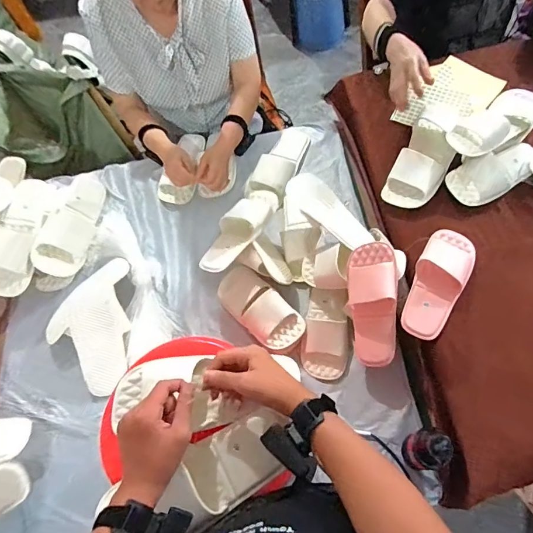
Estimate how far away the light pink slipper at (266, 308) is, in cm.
88.6
